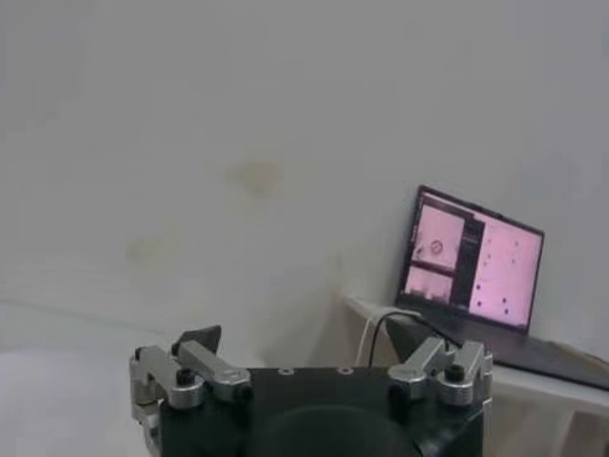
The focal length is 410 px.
Prompt: How far from the camera would you say the point at column 395, row 217 is in cm? Digits only.
Response: 85.4

Prompt: What's the camera depth reading for the point at column 459, row 124 in cm? Digits only.
Response: 88.2

Prompt: For the point at column 206, row 123 and the point at column 382, row 108, whose distance to the camera is larger?
Response: point at column 382, row 108

Prompt: Compute the norm of the vector from the point at column 459, row 124 to the point at column 32, row 368. I need it in cm. Digits only.
Response: 86.0

